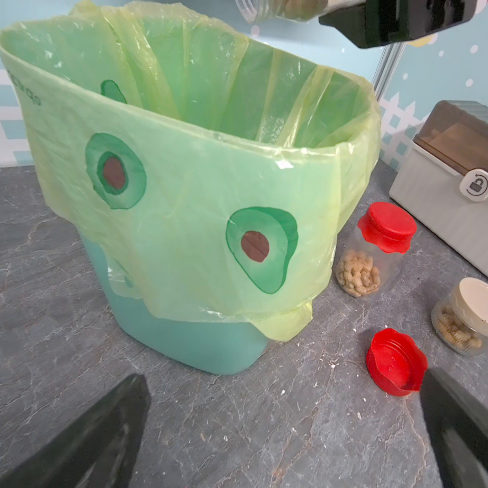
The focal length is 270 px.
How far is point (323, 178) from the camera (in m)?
0.12
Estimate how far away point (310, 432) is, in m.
0.28
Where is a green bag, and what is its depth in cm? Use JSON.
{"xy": [182, 127], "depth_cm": 11.3}
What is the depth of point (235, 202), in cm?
12.7
